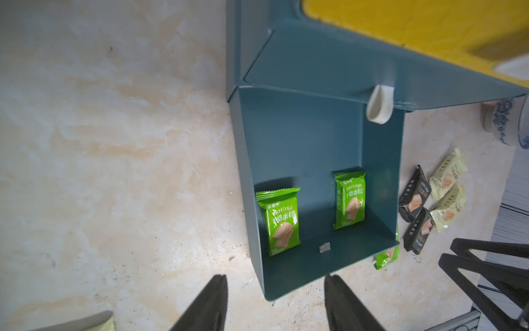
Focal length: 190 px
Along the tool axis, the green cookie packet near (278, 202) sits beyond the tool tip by 0.10 meters.
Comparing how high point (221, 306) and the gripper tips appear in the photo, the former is lower.
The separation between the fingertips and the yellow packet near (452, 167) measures 0.44 meters.
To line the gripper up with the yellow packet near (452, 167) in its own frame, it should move 0.35 meters right and 0.07 meters down.
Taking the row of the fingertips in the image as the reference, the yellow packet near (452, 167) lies above it.
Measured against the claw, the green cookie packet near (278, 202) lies right.
